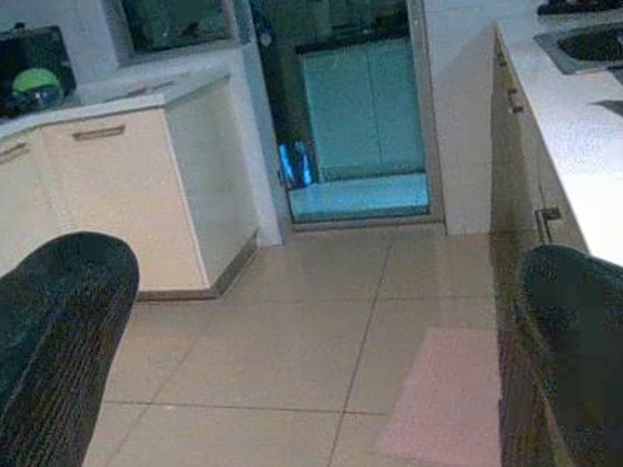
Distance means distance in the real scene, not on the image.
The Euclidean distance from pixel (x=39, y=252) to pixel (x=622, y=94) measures 79.3 centimetres.
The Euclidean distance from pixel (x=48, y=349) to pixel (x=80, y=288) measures 1.1 centimetres.
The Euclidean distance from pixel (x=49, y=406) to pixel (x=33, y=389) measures 0.5 centimetres.
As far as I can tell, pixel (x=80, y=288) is 7.7 centimetres from the camera.
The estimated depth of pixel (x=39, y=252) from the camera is 8.5 centimetres.
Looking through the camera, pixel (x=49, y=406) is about 6.9 centimetres away.
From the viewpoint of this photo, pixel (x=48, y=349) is 6.8 centimetres away.
